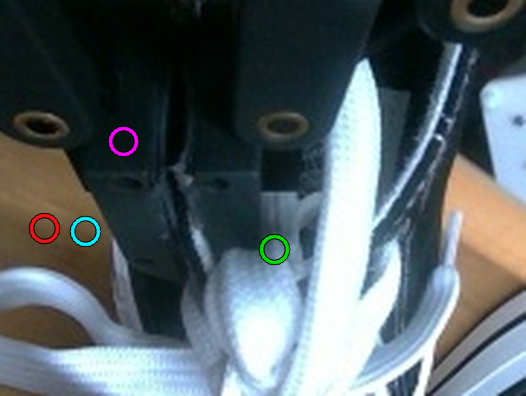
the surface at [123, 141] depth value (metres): 0.08
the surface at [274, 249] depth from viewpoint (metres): 0.10
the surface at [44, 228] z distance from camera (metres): 0.19
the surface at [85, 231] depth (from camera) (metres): 0.20
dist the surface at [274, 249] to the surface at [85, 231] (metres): 0.12
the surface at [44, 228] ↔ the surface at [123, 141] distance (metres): 0.13
